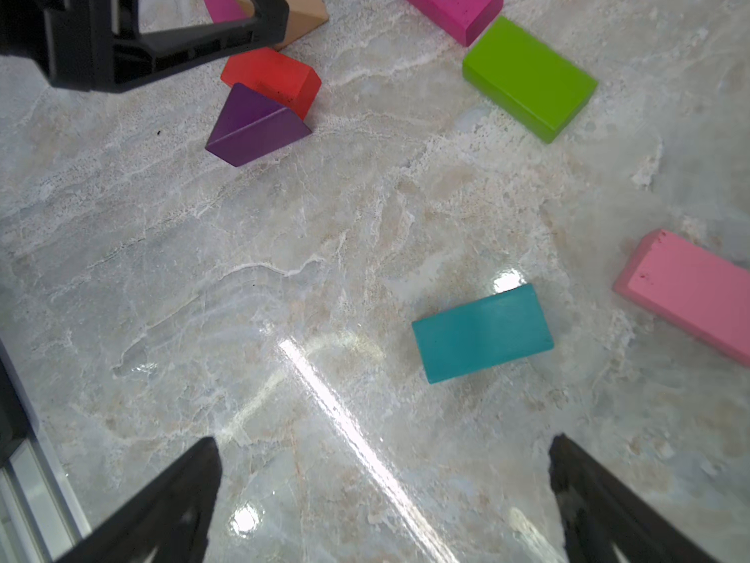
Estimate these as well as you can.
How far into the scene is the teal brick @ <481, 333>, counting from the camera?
around 16.2 centimetres
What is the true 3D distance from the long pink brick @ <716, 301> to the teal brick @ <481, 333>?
around 9.7 centimetres
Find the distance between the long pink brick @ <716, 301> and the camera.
around 14.1 centimetres
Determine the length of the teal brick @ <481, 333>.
around 6.1 centimetres
